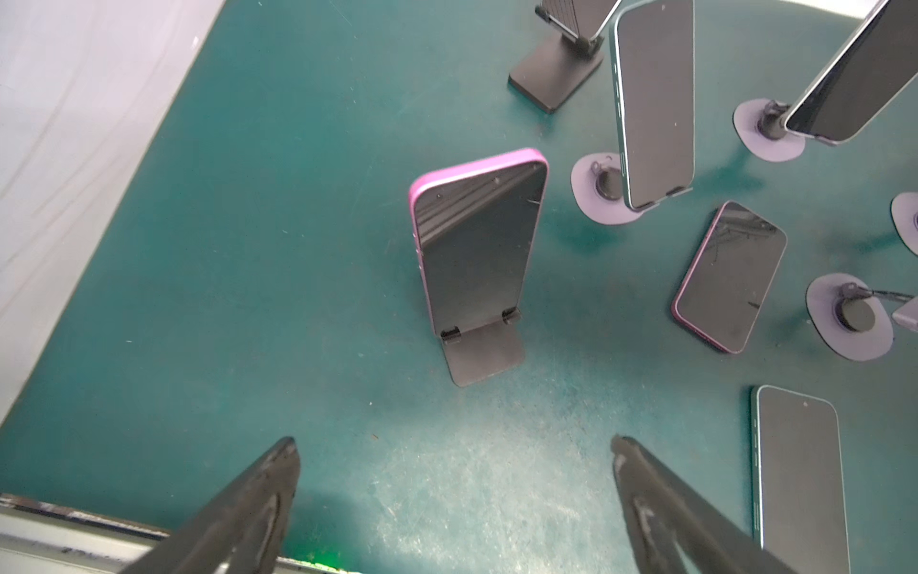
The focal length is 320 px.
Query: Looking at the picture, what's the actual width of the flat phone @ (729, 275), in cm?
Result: 7.7 centimetres.
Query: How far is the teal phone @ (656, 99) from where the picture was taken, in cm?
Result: 26.2 centimetres.
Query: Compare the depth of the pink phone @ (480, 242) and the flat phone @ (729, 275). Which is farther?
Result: The flat phone.
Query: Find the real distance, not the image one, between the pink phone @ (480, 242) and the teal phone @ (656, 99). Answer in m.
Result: 0.206 metres.
